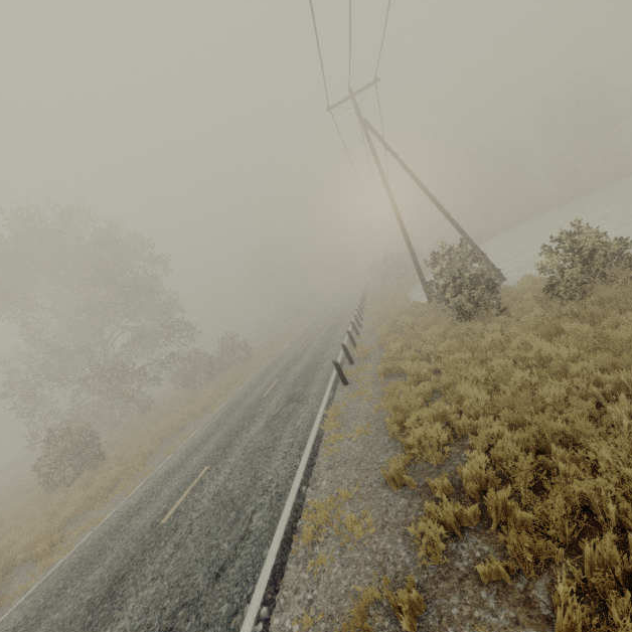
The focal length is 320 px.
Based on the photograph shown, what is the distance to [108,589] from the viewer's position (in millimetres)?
6175

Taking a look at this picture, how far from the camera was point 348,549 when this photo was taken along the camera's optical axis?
482cm

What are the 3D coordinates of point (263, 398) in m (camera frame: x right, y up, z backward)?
(-2.41, -3.77, -14.71)

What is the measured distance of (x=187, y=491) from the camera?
8767 mm

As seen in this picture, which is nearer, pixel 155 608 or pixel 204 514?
pixel 155 608

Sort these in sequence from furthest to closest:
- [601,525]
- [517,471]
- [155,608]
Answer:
[155,608] > [517,471] > [601,525]

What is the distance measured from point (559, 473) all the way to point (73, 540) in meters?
13.1

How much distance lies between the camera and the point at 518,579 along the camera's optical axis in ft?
11.4

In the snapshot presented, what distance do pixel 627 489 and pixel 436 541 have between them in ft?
7.60

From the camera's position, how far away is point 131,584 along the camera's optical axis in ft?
19.7

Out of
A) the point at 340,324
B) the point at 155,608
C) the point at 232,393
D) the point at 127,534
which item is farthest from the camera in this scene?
the point at 340,324

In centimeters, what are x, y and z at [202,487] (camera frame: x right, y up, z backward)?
(-302, -460, -858)

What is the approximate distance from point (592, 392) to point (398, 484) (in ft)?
12.4

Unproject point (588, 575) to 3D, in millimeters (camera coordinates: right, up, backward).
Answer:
(2700, -2574, -3181)

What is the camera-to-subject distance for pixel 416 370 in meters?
9.41

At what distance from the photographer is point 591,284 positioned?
9.32 m

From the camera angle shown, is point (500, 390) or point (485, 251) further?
point (485, 251)

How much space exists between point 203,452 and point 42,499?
35.0ft

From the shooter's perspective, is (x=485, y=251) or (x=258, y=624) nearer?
(x=258, y=624)

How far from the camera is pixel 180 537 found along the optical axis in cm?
675

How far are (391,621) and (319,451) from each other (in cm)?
450

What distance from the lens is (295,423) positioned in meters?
10.1
